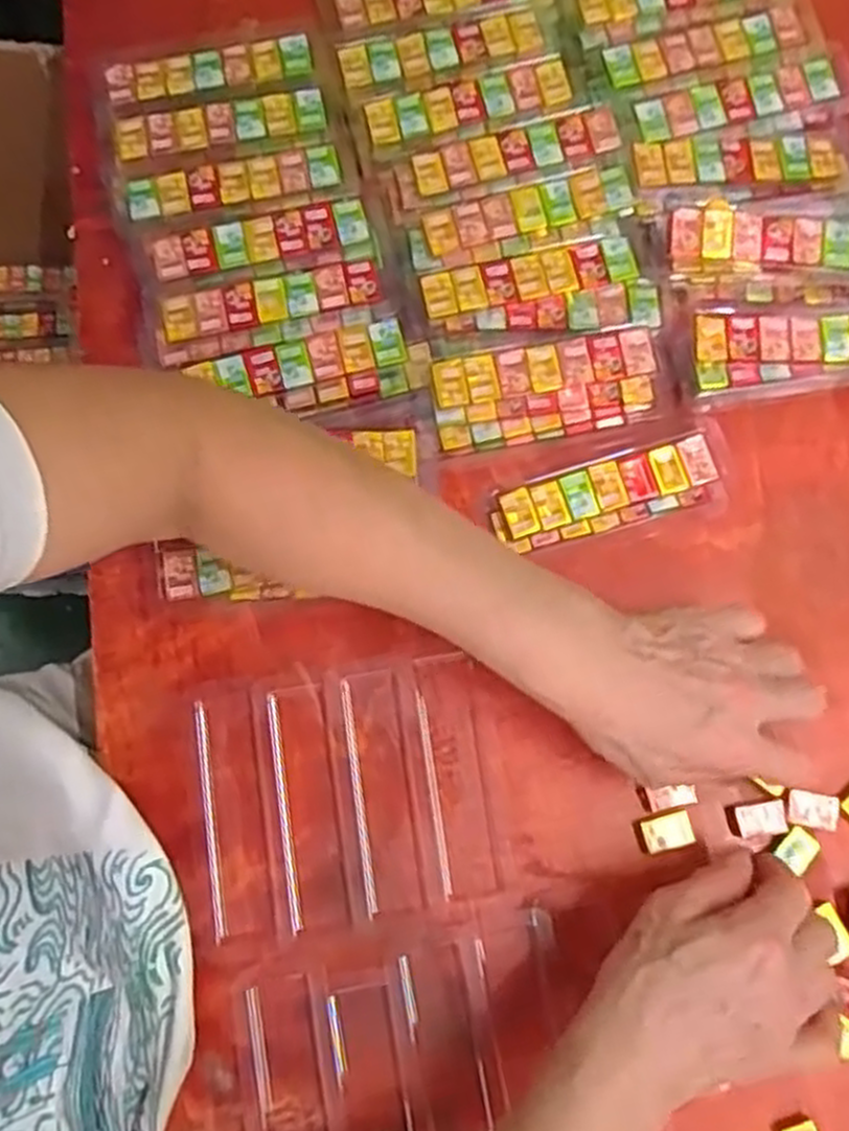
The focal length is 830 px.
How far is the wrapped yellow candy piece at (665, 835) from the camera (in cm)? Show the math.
Edge pixels: (637, 839), (692, 826)
True span ≈ 2.9 cm
Apparent span = √((692 - 637)² + (839 - 826)²) = 57 px
Distance = focal length × true span / apparent span = 830 × 2.9 / 57 = 42.2 cm
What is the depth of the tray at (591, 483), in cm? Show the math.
Edge pixels: (491, 528), (715, 460)
True span ≈ 12.9 cm
Apparent span = √((715 - 491)² + (528 - 460)²) = 234 px
Distance = focal length × true span / apparent span = 830 × 12.9 / 234 = 45.8 cm
